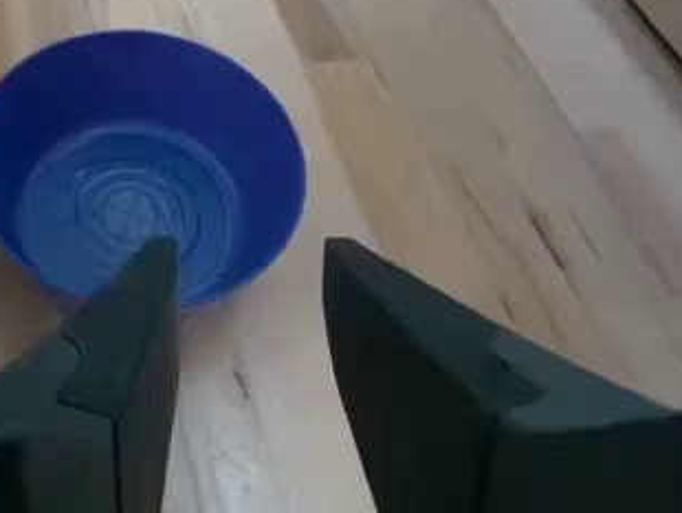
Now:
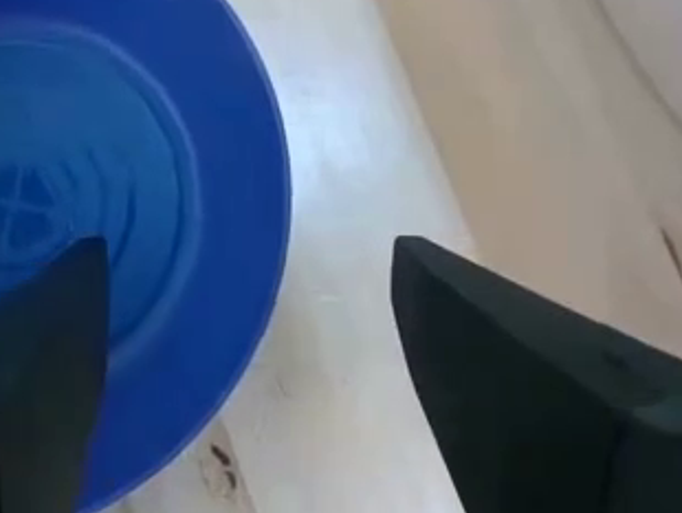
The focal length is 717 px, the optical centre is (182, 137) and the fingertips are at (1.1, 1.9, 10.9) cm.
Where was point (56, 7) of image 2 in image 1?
[174, 111]
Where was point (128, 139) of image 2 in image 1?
[199, 192]
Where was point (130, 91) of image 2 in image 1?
[204, 167]
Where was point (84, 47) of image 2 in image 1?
[182, 143]
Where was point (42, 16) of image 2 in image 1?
[163, 120]
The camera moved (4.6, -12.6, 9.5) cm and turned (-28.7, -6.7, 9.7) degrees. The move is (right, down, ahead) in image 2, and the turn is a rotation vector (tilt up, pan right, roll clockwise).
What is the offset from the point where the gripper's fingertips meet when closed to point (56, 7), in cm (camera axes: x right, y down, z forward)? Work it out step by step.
Match in image 1: (174, 111)
Lens distortion: small
With the camera's turn undone = (174, 111) rotated by (28.7, 6.7, -9.7) degrees = (226, -296)
Disparity in y = -296 - 7 = -303 px
Pixels from centre = -296 - 137 = -433 px
Depth = (focal length * move down - pixels from centre * move ahead) / disparity = (717 * (-12.6) - (-433) * 9.5) / (-303) = (-9034.2 - (-4113.5)) / (-303) = -4920.7 / (-303) = 16.2 cm
Right of the camera = (x - centre x) * depth / focal length = (56 - 182) * 16.2 / 717 = -2.8 cm
Down from the camera = (y - centre y) * depth / focal length = (7 - 137) * 16.2 / 717 = -2.9 cm
From the fingertips = (right, down, depth) - fingertips = (-2.8, -2.9, 16.2) - (1.1, 1.9, 10.9) = (-3.9, -4.8, 5.3) cm
Between the fingers? no
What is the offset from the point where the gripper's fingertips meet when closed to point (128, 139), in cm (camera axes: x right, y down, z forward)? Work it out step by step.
Match in image 1: (199, 192)
Lens distortion: small
With the camera's turn undone = (199, 192) rotated by (28.7, 6.7, -9.7) degrees = (268, -199)
Disparity in y = -199 - 139 = -338 px
Pixels from centre = -199 - 137 = -336 px
Depth = (focal length * move down - pixels from centre * move ahead) / disparity = (717 * (-12.6) - (-336) * 9.5) / (-338) = (-9034.2 - (-3192)) / (-338) = -5842.2 / (-338) = 17.3 cm
Right of the camera = (x - centre x) * depth / focal length = (128 - 182) * 17.3 / 717 = -1.3 cm
Down from the camera = (y - centre y) * depth / focal length = (139 - 137) * 17.3 / 717 = 0.0 cm
From the fingertips = (right, down, depth) - fingertips = (-1.3, 0.0, 17.3) - (1.1, 1.9, 10.9) = (-2.4, -1.9, 6.4) cm
Between the fingers? no
